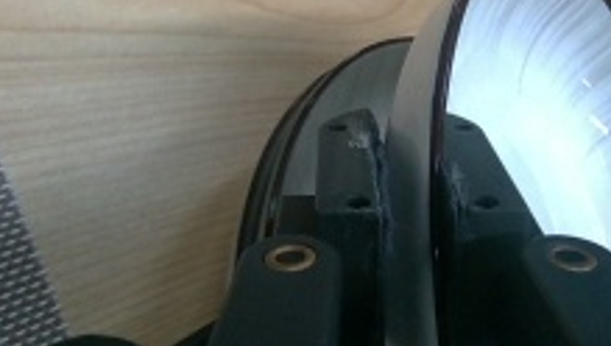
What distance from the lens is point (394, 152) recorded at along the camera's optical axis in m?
0.10

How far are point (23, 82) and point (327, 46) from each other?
0.10m

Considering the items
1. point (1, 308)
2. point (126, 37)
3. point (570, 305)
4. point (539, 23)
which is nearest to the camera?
point (570, 305)

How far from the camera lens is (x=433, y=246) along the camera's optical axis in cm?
8.4

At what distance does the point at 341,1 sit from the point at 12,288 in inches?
6.09

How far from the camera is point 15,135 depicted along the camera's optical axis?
133 mm

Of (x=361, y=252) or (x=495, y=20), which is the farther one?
(x=495, y=20)

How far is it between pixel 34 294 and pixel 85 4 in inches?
2.99

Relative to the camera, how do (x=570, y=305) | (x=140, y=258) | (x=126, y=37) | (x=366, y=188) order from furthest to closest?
1. (x=126, y=37)
2. (x=140, y=258)
3. (x=366, y=188)
4. (x=570, y=305)

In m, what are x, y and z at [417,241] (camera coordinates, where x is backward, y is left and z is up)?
(-0.088, -0.016, -0.010)

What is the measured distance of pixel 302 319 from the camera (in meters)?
0.06

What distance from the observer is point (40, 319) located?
0.397ft

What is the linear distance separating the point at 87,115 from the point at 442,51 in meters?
0.09

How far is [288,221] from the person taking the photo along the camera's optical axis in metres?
0.09

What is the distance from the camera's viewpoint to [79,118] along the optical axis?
0.471 ft

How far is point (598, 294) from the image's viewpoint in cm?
6.4

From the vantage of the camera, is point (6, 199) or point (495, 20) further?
point (495, 20)

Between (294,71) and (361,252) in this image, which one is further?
(294,71)

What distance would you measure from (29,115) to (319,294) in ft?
0.32

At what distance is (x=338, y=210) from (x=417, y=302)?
0.02m

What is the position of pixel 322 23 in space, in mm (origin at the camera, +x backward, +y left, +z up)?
(-214, -6, 53)

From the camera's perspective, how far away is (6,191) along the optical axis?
0.415 ft

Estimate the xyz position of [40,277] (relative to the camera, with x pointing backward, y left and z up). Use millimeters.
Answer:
(-124, 52, -21)
